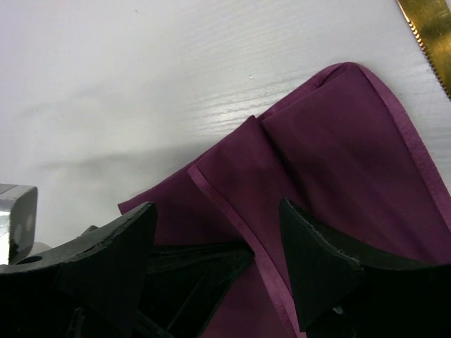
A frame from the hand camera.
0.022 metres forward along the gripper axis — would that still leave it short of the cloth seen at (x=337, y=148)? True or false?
true

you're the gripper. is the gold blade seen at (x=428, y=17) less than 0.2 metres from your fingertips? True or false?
true

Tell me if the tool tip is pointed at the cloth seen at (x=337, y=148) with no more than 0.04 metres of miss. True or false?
false

